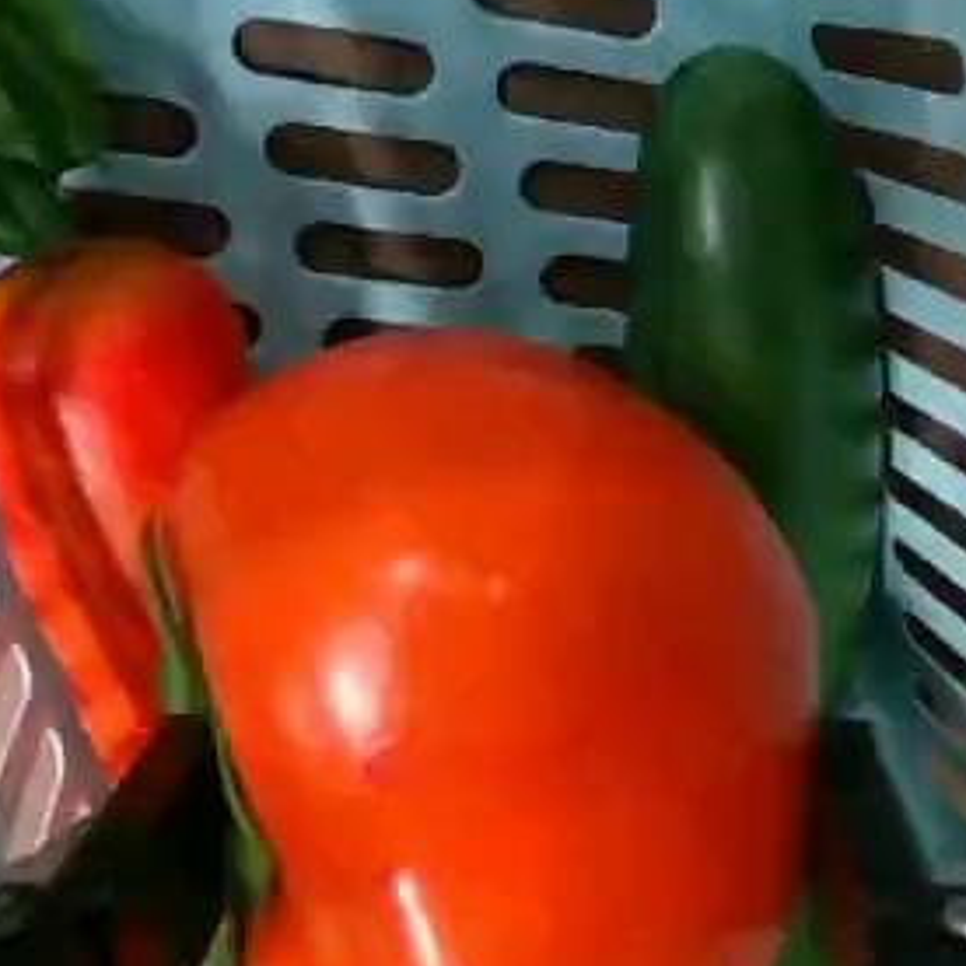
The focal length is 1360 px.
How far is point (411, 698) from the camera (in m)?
0.12
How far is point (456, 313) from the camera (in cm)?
24.6
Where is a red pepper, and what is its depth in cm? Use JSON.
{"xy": [99, 351], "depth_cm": 19.2}
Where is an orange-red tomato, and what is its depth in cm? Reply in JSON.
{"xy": [505, 621], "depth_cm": 12.3}
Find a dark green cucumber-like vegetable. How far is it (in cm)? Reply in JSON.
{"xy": [754, 316], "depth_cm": 21.8}
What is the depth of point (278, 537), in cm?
12.9
